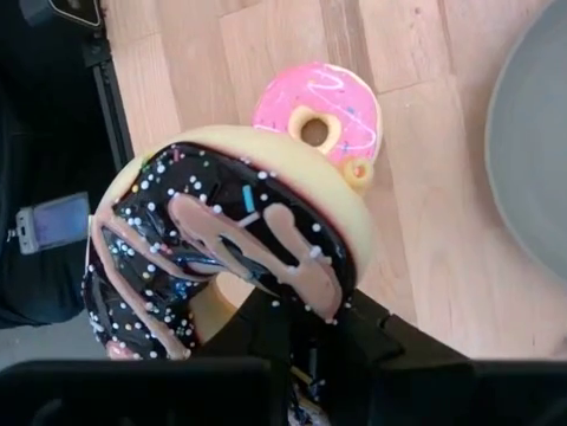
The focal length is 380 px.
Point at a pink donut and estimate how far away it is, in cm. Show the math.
Pixel: (317, 90)
Edge pixels: (269, 84), (381, 135)
Size in pixels = sqrt((381 - 269)^2 + (135 - 84)^2) = 123 px
True size: about 8.1 cm
Distance = focal length * true size / size in pixels = 380 * 8.1 / 123 = 25.0 cm
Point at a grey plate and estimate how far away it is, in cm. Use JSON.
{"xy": [564, 110], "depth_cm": 21.7}
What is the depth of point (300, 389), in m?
0.085
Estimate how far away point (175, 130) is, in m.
0.302
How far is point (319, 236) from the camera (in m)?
0.077
